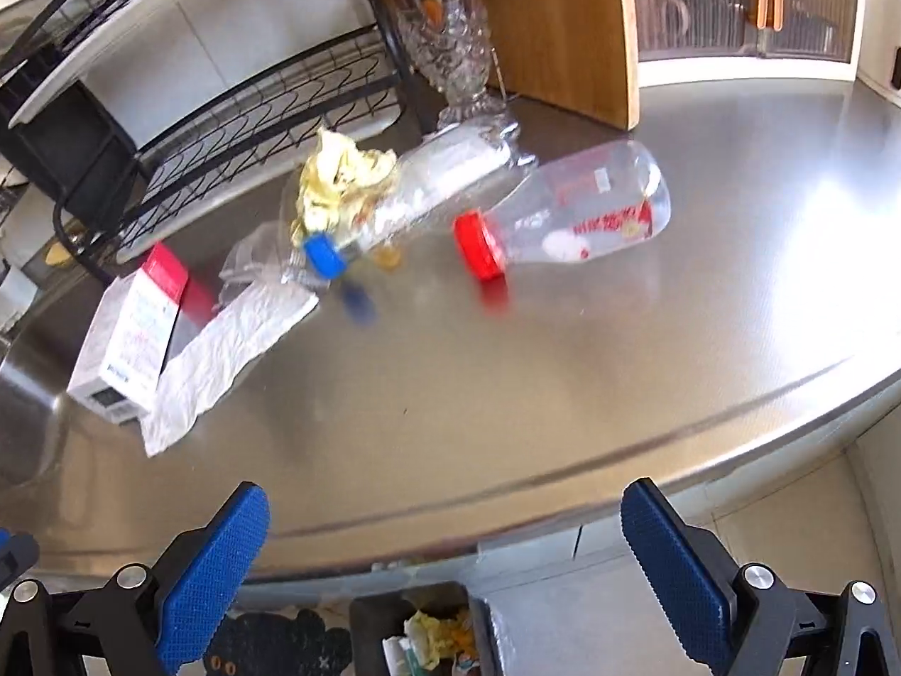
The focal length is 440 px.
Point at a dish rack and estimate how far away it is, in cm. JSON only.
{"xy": [152, 204], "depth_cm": 33.7}
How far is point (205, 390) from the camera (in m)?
0.286
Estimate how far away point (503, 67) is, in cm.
35.9
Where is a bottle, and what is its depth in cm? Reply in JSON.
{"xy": [598, 201], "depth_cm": 20.7}
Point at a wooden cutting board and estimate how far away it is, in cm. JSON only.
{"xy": [566, 66], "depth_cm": 29.9}
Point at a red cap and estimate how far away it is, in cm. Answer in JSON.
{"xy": [483, 255], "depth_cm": 24.0}
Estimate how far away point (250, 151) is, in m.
0.387
